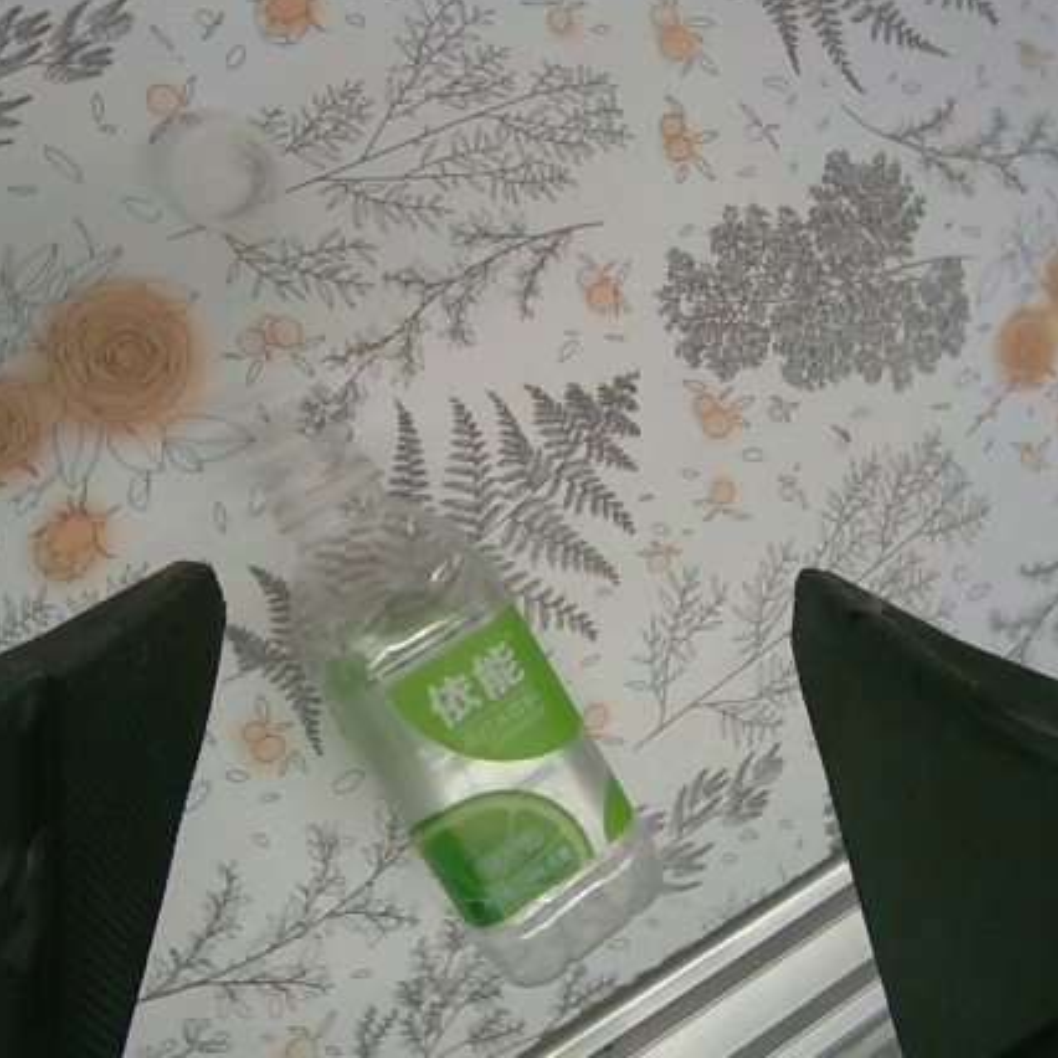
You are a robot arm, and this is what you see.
**Question:** Seen from the wrist camera, is moving the green bottle toward the loose cap located at (214, 167) a move to the right or to the left?
**Answer:** Left

**Question:** Compared with 9 centimeters, is the green bottle narrower? Yes or no?
**Answer:** Yes

**Question:** Moving the green bottle toward the loose cap located at (214, 167): up or down, as seen in the picture?
**Answer:** Up

